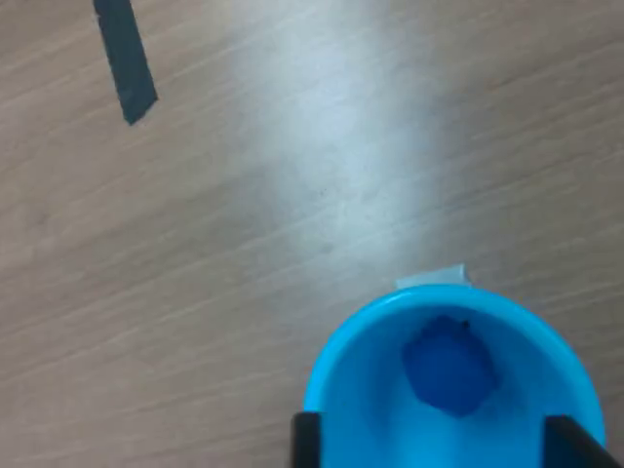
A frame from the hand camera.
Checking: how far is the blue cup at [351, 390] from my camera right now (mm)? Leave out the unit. 243
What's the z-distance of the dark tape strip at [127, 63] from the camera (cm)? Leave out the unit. 34.8
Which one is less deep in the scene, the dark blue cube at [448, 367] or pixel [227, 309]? dark blue cube at [448, 367]
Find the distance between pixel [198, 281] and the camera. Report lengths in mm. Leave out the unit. 319
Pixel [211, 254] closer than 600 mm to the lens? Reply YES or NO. YES
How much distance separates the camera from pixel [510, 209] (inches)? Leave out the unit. 10.9
